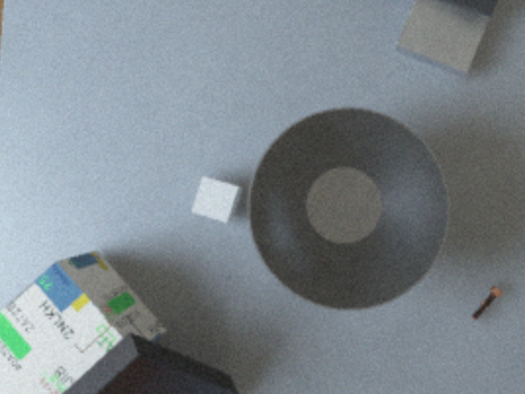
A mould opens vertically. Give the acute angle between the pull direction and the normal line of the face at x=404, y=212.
56 deg
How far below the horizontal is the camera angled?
84 deg
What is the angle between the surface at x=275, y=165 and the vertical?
25 deg
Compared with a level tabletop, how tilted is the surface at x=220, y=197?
1 deg
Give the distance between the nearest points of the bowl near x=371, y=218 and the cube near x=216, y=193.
24 mm
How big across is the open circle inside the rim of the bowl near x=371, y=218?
112 mm
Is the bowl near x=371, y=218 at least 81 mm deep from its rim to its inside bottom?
No
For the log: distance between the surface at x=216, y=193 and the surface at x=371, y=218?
102 mm
